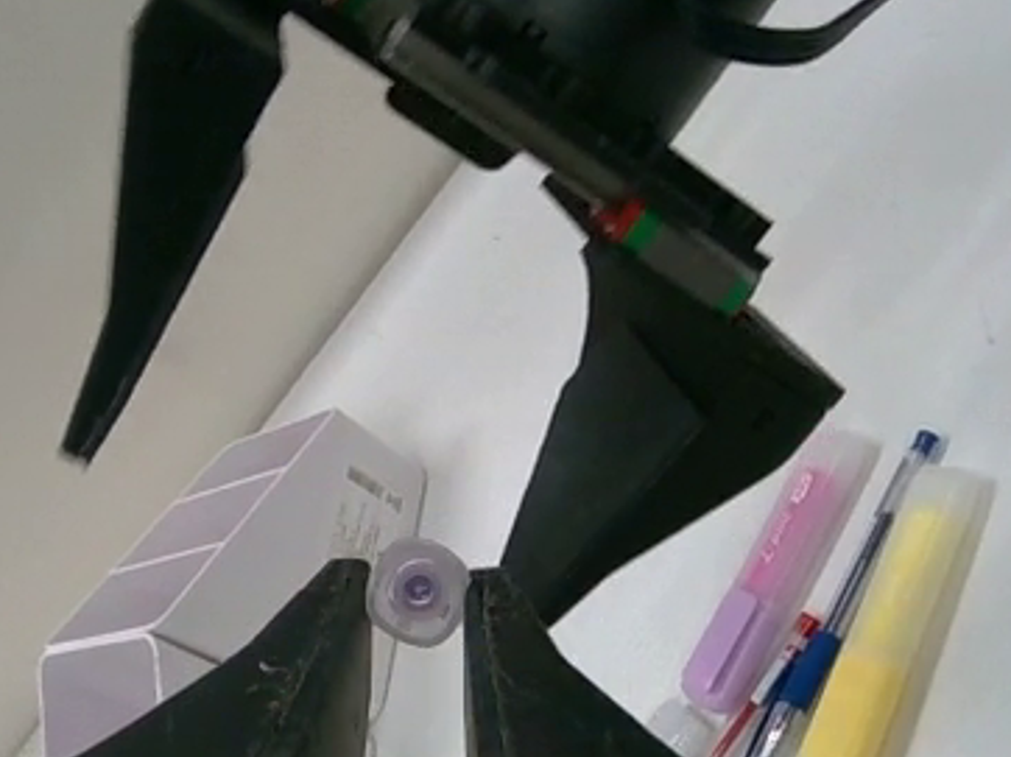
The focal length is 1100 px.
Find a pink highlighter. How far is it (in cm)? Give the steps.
Location: (749, 632)
Edge pixels: (708, 708), (852, 433)
Apparent size = √((852 - 708)² + (708 - 433)²) = 310 px
Real size ≈ 12.0 cm
Depth = focal length · real size / apparent size = 1100 · 12.0 / 310 = 42.6 cm
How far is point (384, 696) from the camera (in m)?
0.536
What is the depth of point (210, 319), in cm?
70.1
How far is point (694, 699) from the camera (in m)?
0.410
